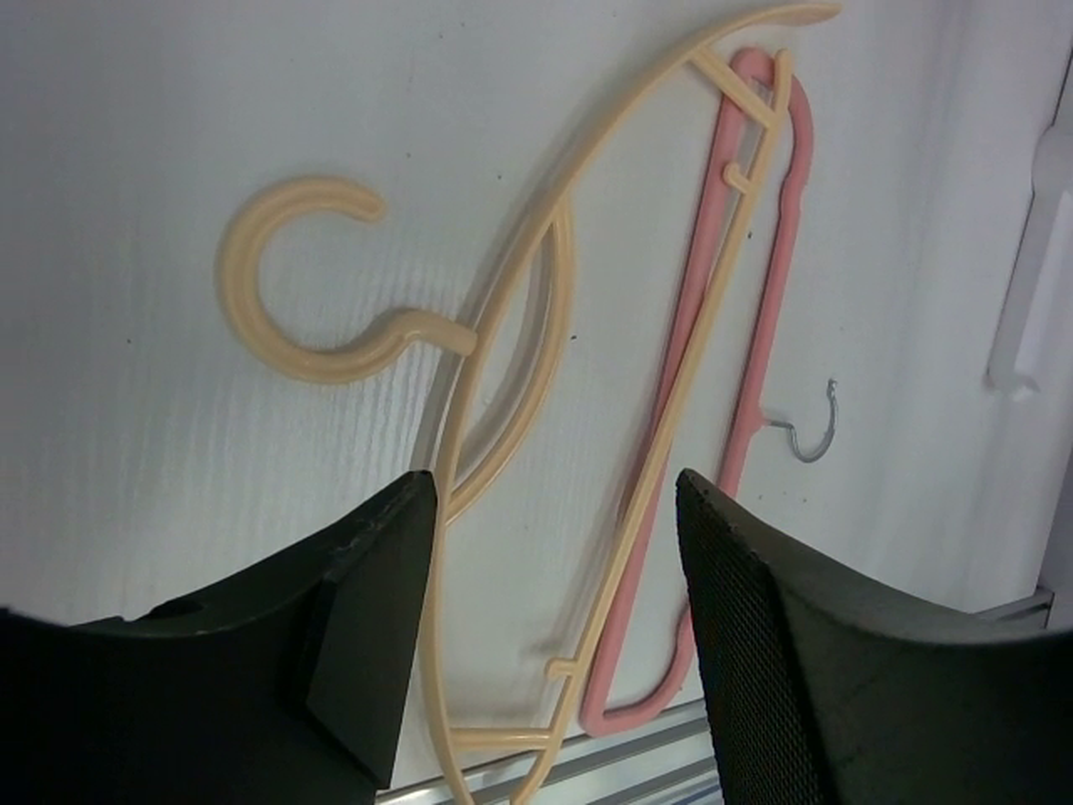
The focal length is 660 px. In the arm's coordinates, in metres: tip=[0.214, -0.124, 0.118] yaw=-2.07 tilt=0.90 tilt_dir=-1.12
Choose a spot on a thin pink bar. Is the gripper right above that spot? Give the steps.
Thin pink bar: pixel (755, 66)
Going straight down, the gripper lands at: (380, 415)
Gap right in the image ≈ 0.185 m
Gap up in the image ≈ 0.144 m
Image right, in the arm's axes = (cos(yaw), sin(yaw)) = (cos(-2.07), sin(-2.07)) = (-0.479, -0.878)
Image up, in the arm's axes = (-sin(yaw), cos(yaw)) = (0.878, -0.479)
Move = gap right × image right + gap up × image up = 0.185 × (-0.479, -0.878) + 0.144 × (0.878, -0.479) = (0.038, -0.231) m
New position = tip + move = (0.214, -0.124) + (0.038, -0.231) = (0.252, -0.355) m
Distance to move = √(0.038² + (-0.231)²) = 0.234 m
Lined up (within 0.02 m)? 0.234 ≥ 0.02, so no
